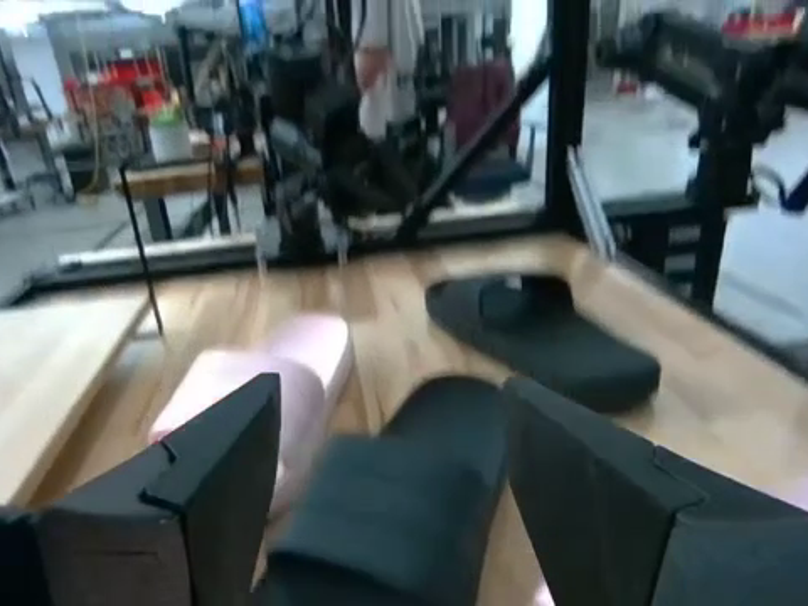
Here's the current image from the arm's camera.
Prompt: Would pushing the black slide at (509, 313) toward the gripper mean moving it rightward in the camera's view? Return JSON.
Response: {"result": "no"}

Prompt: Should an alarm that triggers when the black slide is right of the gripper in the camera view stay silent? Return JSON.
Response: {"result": "no"}

